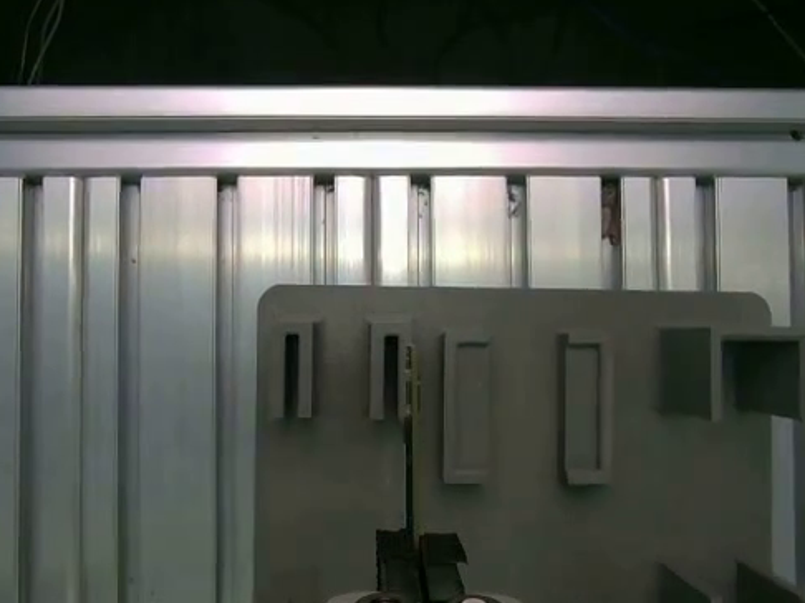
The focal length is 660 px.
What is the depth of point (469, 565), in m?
0.26
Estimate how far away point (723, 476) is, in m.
0.26
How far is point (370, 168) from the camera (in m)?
0.27
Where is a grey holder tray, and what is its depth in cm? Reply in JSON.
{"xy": [592, 438], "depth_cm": 25.3}
